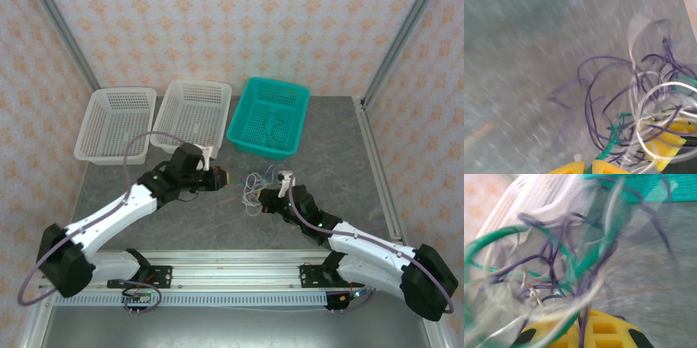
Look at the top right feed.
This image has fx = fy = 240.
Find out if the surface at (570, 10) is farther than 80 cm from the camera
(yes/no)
No

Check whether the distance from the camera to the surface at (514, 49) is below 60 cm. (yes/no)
Yes

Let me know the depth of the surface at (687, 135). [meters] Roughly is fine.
0.17 m

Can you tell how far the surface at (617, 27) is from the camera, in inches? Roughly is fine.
16 in

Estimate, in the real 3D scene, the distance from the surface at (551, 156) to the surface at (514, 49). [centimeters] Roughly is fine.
14 cm

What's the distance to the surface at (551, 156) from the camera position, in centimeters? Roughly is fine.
29 cm

